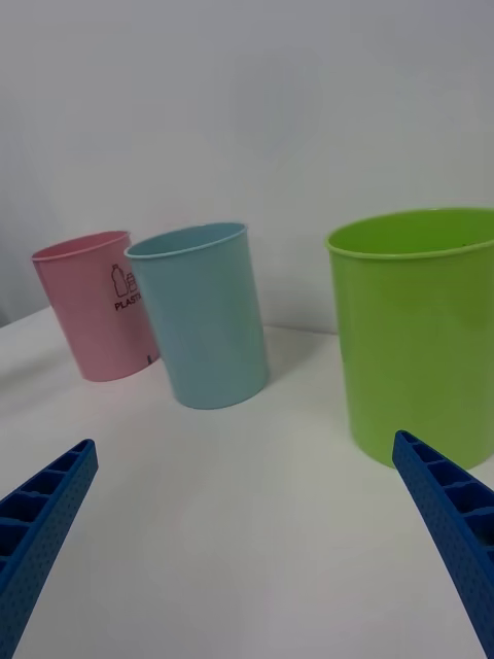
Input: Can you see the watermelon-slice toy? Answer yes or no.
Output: No.
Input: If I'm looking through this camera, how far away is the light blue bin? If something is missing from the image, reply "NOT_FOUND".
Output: 47.5 cm.
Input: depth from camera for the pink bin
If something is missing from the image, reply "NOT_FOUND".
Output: 61.6 cm.
